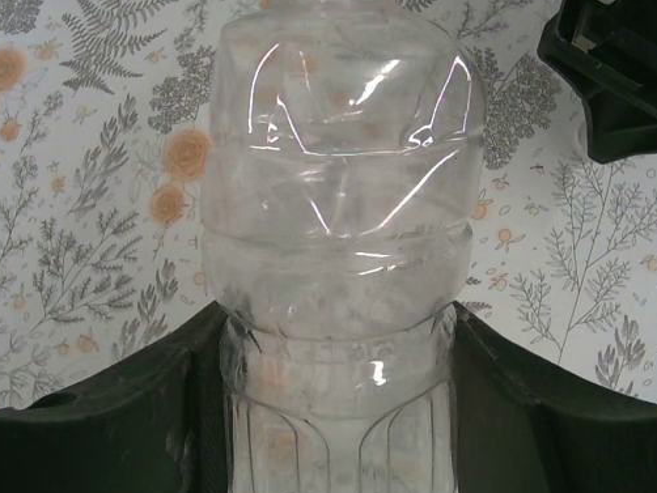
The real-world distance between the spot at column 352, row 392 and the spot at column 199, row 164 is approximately 13.2 inches.
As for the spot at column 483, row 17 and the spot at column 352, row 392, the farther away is the spot at column 483, row 17.
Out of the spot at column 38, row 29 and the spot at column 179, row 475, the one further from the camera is the spot at column 38, row 29.
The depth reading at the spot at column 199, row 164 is 15.6 inches.
